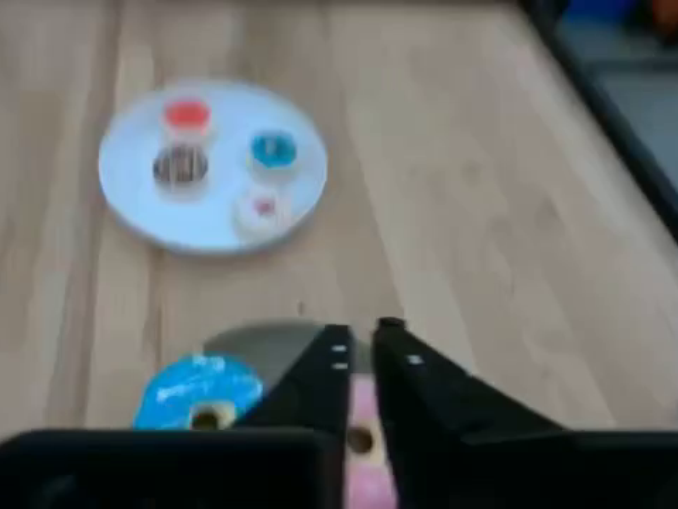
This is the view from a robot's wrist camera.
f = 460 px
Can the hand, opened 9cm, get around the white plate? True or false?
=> false
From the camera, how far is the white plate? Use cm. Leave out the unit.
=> 35.6
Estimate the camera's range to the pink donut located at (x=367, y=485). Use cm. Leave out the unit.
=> 26.8
